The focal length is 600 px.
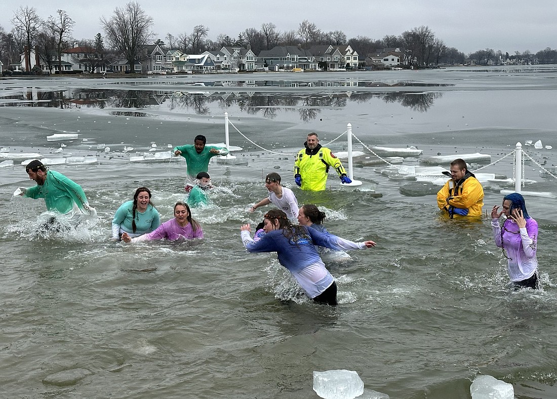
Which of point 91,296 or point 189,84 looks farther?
point 189,84

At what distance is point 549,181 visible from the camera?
12891 mm

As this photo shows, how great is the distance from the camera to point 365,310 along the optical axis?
6.84 metres

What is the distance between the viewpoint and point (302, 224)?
7.25 meters

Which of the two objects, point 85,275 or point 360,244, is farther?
point 85,275

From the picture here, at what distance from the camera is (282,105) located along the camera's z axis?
33.4 meters

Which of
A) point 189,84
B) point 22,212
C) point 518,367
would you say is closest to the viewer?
point 518,367

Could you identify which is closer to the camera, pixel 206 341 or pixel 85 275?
pixel 206 341

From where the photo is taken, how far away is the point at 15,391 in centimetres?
512

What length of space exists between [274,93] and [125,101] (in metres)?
11.1

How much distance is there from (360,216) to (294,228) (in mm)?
4700

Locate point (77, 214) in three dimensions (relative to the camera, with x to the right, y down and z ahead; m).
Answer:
(-3.08, 0.24, 9.23)

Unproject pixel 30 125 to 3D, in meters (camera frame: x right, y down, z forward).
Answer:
(-10.51, -3.12, 25.47)

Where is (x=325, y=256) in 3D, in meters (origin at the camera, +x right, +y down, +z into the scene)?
(0.66, 0.79, 8.34)

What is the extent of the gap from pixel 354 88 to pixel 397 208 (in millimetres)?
39022

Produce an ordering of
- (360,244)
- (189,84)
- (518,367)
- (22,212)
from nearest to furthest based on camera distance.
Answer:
(518,367), (360,244), (22,212), (189,84)

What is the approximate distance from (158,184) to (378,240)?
624cm

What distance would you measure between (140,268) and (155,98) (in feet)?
111

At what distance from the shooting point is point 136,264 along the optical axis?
8.45 m

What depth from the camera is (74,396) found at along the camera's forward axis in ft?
16.5

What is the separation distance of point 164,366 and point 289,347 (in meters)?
1.23

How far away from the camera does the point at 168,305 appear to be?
7070 millimetres

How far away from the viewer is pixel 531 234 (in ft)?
21.4
